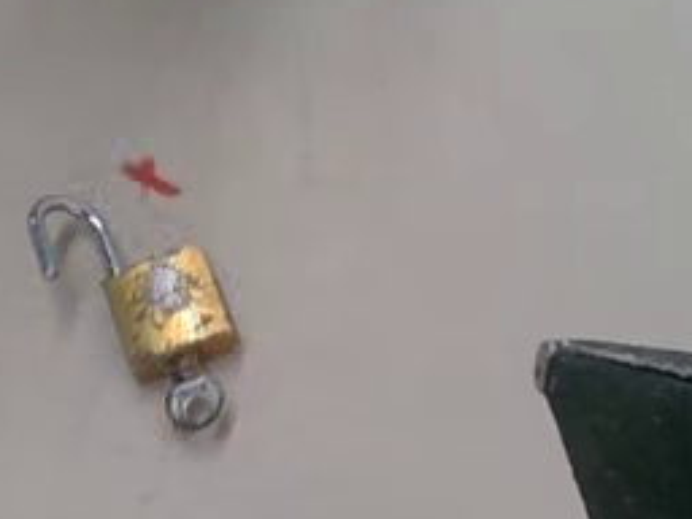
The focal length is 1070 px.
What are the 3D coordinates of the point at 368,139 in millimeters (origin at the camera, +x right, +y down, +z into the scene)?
(4, -28, 257)

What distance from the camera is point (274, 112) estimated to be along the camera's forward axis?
0.258 meters

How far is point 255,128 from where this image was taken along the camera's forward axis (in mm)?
255

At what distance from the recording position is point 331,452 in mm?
212

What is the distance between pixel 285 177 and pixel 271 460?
0.069 metres

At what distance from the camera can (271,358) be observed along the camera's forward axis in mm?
222

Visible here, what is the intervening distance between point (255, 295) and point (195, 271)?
0.054ft

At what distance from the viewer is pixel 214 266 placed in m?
0.233

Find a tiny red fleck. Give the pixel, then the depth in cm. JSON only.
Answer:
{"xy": [147, 174], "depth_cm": 24.4}

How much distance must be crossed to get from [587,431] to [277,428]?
120mm

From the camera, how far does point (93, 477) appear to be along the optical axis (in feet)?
0.678

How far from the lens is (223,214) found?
24.0 centimetres

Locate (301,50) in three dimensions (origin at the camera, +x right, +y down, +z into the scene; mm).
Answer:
(-12, -52, 270)

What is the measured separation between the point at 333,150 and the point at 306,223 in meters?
0.022

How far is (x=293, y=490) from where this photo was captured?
207 millimetres
